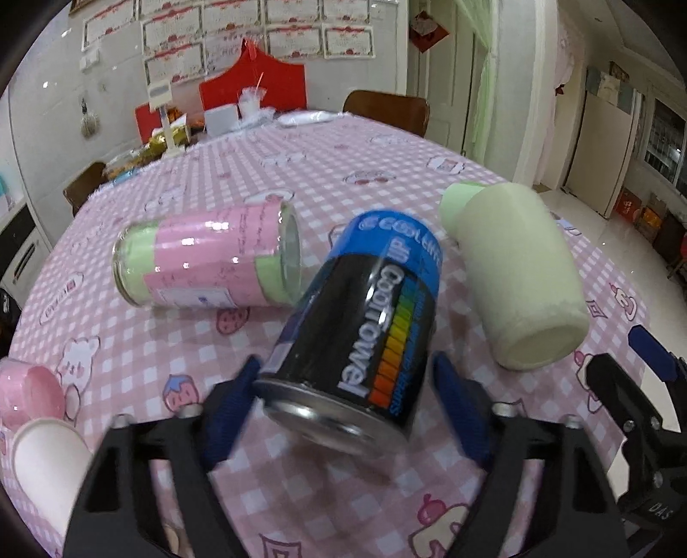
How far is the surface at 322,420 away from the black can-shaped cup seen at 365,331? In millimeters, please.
They're about 32 millimeters apart.

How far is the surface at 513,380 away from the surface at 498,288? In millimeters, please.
They're about 63 millimeters apart.

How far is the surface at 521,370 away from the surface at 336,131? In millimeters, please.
They're about 571 millimeters apart.

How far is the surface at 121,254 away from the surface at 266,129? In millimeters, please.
They're about 614 millimeters apart.

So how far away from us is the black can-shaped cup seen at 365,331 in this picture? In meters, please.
I'd say 0.086 meters.

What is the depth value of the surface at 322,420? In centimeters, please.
Depth: 7.3 centimeters.

